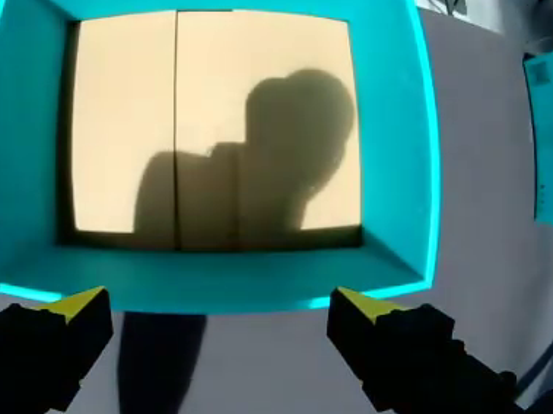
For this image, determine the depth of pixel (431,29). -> About 36.5 centimeters.
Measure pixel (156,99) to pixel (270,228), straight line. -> About 18.9 centimeters.
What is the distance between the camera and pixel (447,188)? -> About 38.9 centimeters.
